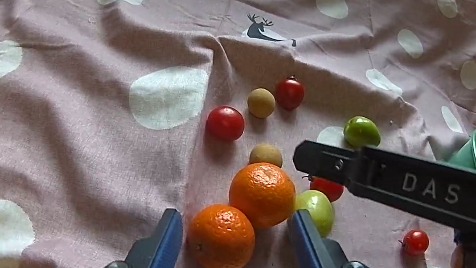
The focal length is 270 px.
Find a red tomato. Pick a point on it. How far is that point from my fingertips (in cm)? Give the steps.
Where the fingertips would meet: pixel (240, 218), depth ≈ 13.1 cm
Red tomato: pixel (223, 124), depth ≈ 21.4 cm
Ahead = object depth - fingertip depth = 21.4 - 13.1 = 8.3 cm
Right of the fingertips ≈ -1.3 cm
Down from the fingertips ≈ -5.3 cm
Total distance = √(ahead² + right² + down²) = √(8.3² + (-1.3)² + (-5.3)²) = 9.9 cm
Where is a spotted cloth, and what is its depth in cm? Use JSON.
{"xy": [53, 134], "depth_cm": 16.9}
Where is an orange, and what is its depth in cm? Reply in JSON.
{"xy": [221, 237], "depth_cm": 14.9}
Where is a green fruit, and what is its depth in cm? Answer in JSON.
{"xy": [310, 200], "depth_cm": 19.0}
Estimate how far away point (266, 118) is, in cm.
25.9
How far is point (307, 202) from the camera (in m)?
0.190
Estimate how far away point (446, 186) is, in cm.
6.6
